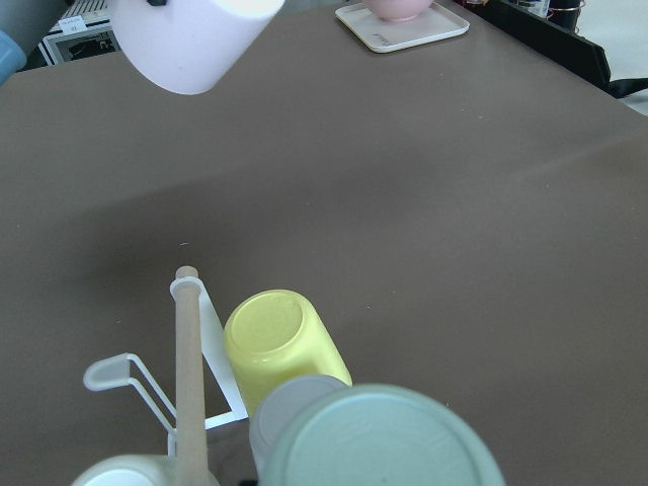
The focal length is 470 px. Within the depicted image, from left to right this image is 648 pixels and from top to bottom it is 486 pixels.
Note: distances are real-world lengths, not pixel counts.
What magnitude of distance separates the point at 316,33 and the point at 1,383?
3.042 feet

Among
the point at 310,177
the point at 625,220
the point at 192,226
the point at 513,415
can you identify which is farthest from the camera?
the point at 310,177

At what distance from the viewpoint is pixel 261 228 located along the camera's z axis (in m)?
0.59

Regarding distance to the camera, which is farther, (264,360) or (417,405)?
(264,360)

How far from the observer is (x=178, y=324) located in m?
0.26

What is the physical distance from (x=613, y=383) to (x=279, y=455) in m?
0.37

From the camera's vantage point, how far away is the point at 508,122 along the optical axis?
0.70m

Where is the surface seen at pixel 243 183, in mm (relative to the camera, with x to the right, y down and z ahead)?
(-117, -83, 671)

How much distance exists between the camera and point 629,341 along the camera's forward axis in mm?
412

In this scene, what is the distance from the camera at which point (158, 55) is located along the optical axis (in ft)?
0.97

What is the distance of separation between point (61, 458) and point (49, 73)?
3.393ft

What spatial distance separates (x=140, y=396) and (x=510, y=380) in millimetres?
334

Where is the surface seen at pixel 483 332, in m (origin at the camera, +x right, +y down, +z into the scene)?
(0.148, 0.085, 0.439)

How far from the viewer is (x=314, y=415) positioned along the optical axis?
0.12 meters

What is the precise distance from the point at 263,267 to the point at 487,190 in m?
0.29

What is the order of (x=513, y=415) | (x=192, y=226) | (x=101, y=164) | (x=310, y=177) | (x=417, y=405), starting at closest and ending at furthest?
1. (x=417, y=405)
2. (x=513, y=415)
3. (x=192, y=226)
4. (x=310, y=177)
5. (x=101, y=164)

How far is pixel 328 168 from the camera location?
26.44 inches

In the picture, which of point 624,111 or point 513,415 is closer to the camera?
point 513,415

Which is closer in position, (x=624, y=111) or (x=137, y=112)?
(x=624, y=111)

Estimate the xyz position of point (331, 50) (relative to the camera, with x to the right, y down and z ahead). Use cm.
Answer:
(1.3, -40.8, 99.8)

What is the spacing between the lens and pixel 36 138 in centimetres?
87.1

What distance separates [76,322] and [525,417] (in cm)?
45.9

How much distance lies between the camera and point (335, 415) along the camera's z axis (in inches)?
4.78
